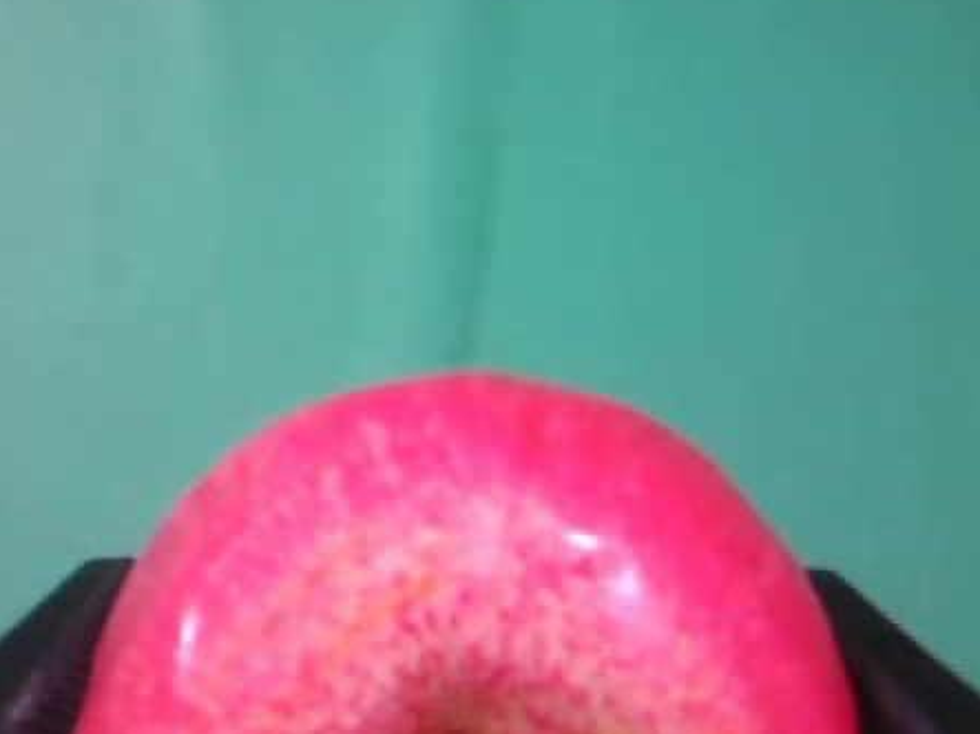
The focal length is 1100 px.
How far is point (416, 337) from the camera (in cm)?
19.4
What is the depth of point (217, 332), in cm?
19.6
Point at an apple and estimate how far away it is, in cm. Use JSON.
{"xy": [467, 633], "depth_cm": 8.5}
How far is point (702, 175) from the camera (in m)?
0.200
